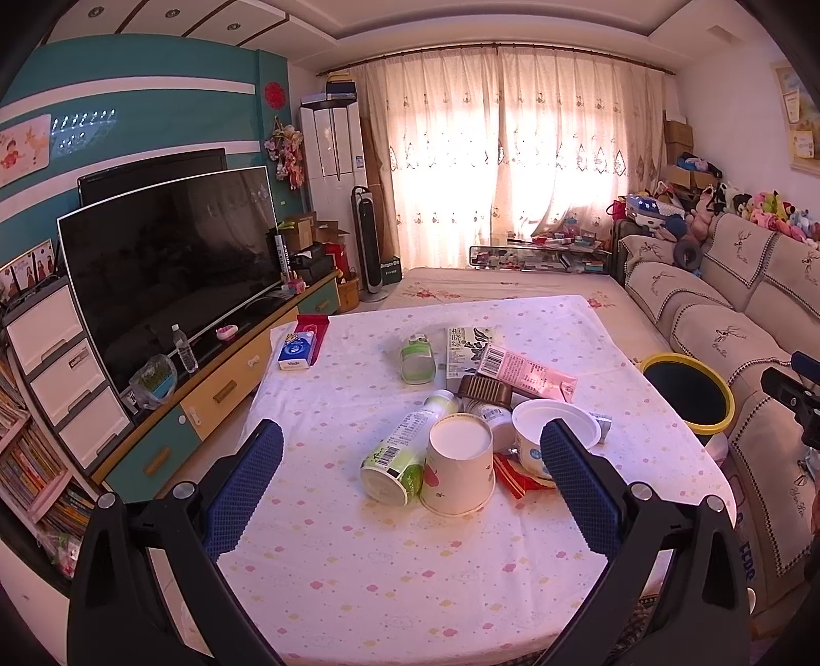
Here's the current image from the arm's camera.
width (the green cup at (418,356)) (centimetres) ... 4.7
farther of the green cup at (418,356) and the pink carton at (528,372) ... green cup
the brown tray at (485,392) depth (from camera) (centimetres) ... 34.3
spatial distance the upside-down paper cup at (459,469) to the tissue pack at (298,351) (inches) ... 14.5
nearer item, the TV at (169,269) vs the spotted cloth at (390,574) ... spotted cloth
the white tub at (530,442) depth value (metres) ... 0.257
